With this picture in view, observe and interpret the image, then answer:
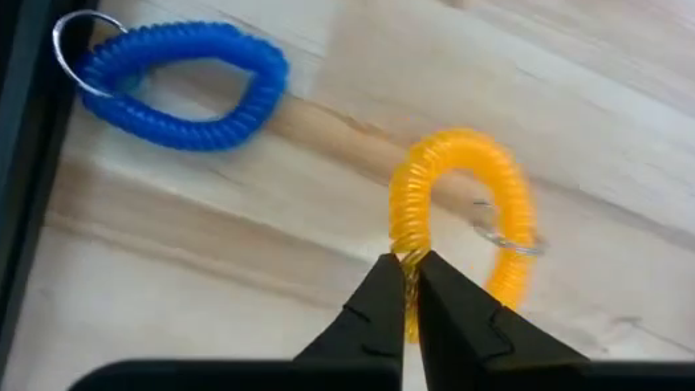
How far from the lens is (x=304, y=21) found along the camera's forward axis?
0.13 meters

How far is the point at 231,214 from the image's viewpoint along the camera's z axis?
0.15m

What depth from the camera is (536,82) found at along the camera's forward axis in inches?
5.46

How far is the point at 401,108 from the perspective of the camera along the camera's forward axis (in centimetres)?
14.0

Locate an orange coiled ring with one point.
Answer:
(459, 222)

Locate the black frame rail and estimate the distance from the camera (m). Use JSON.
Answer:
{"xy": [3, 150], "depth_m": 0.121}

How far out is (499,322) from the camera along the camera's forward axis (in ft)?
0.22

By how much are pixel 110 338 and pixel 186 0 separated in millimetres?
117

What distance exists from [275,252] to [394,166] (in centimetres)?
5.0

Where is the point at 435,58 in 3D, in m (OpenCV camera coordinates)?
(0.029, -0.044, 0.137)

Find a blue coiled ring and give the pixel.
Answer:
(182, 77)

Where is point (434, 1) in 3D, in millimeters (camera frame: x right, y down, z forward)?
(27, -61, 133)

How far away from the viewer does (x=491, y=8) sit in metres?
0.13

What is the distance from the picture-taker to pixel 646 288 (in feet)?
0.51

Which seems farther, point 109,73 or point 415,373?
point 415,373

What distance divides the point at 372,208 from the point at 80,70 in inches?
3.78

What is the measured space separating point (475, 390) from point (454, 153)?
8.0 centimetres

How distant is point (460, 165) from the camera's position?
130 mm
